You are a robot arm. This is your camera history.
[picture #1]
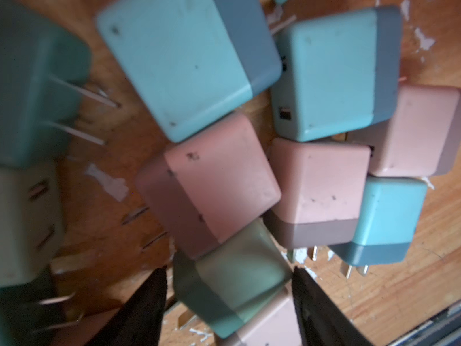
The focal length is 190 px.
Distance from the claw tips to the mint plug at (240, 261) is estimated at 0.022 m.
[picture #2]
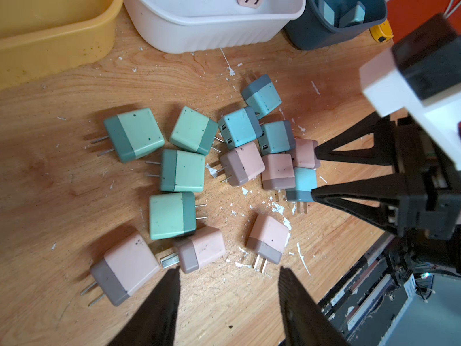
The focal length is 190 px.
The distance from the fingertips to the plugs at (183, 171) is 0.127 m.
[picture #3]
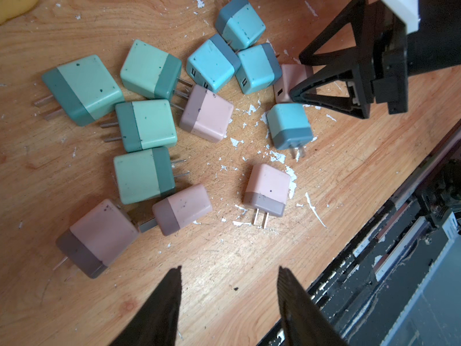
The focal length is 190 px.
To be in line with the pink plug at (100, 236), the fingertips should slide 0.099 m left.
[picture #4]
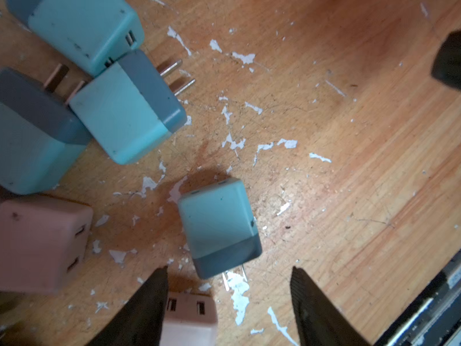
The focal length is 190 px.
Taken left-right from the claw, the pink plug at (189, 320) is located 0.022 m left.
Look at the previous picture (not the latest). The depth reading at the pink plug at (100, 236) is 0.152 m.
